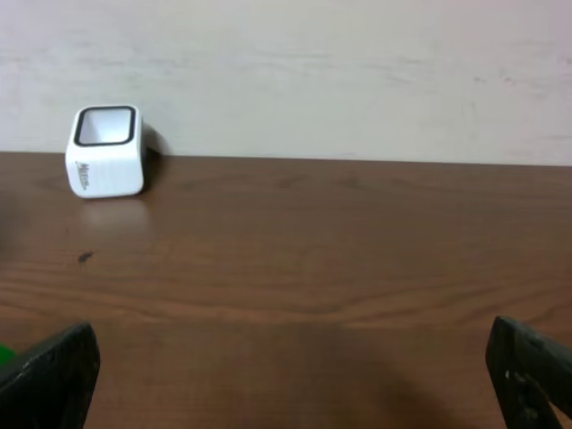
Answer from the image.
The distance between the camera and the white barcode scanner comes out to 470 mm.
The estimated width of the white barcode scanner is 90 mm.
